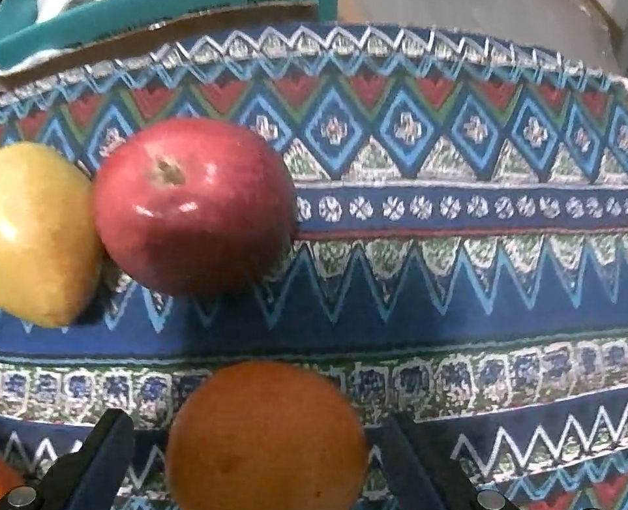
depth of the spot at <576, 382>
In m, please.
The depth is 0.148 m.
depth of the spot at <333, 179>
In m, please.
The depth is 0.183 m.
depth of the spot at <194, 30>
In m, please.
The depth is 0.330 m.
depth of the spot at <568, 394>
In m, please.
The depth is 0.146 m.
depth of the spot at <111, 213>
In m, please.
The depth is 0.122 m.
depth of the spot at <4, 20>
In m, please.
The depth is 0.283 m.
